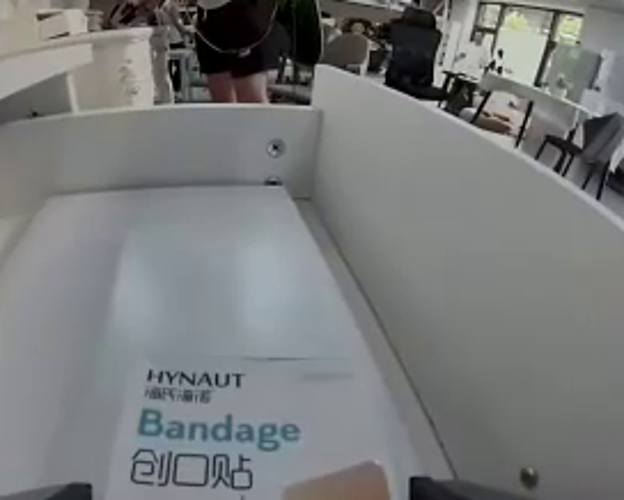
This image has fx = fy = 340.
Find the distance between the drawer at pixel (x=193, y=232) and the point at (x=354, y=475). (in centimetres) 17.5 centimetres
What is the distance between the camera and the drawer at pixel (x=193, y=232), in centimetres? 21.7 centimetres
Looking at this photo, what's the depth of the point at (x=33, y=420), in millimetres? 96 millimetres
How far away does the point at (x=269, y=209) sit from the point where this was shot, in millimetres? 257 millimetres
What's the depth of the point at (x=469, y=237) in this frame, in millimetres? 132 millimetres
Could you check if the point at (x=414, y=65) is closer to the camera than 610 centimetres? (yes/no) Yes
